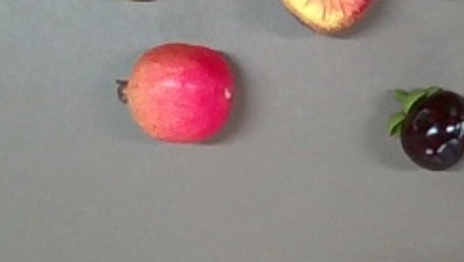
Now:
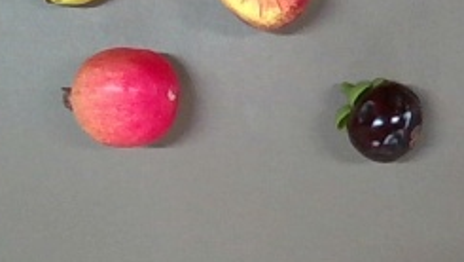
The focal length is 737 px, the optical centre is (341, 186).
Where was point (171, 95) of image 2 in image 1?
[227, 94]
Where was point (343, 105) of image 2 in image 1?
[397, 111]
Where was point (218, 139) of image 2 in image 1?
[268, 139]
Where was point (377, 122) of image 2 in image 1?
[432, 130]
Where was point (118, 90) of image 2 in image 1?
[176, 85]
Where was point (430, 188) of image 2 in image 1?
out of view
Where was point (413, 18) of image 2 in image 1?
out of view
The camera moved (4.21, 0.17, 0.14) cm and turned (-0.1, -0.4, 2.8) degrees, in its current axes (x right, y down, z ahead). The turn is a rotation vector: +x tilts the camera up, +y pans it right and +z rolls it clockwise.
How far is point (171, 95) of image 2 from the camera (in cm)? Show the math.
In image 1: (227, 94)
Lens distortion: small
Without the rotation = (227, 94) rotated by (0.1, 0.4, -2.8) degrees = (228, 98)
Shift in x = 228 - 171 = 57 px
Pixels from centre = 228 - 341 = -113 px
Depth = (focal length * move right - pixels from centre * move ahead) / shift = (737 * 4.21 - (-113) * 0.14) / 57 = (3102.77 - (-15.82)) / 57 = 3118.59 / 57 = 54.7 cm
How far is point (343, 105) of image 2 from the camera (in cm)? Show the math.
In image 1: (397, 111)
Lens distortion: small
Without the rotation = (397, 111) rotated by (0.1, 0.4, -2.8) degrees = (398, 107)
Shift in x = 398 - 343 = 55 px
Pixels from centre = 398 - 341 = 57 px
Depth = (focal length * move right - pixels from centre * move ahead) / shift = (737 * 4.21 - 57 * 0.14) / 55 = (3102.77 - 7.98) / 55 = 3094.79 / 55 = 56.3 cm
